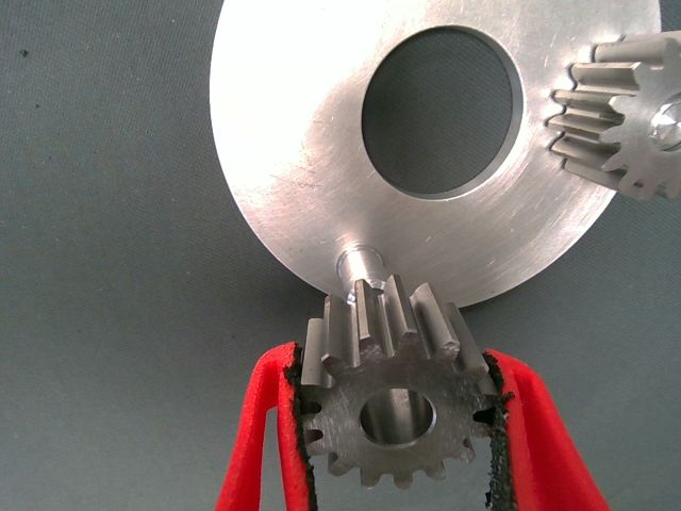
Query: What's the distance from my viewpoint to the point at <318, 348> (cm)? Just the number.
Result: 8.6
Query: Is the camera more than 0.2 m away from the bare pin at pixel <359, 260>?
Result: No.
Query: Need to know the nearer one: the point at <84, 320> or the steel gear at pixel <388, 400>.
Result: steel gear at pixel <388, 400>
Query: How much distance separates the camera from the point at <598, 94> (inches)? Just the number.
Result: 4.2
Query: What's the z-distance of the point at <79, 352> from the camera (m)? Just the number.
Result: 0.150
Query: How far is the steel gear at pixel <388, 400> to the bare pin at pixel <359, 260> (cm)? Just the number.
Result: 4.9
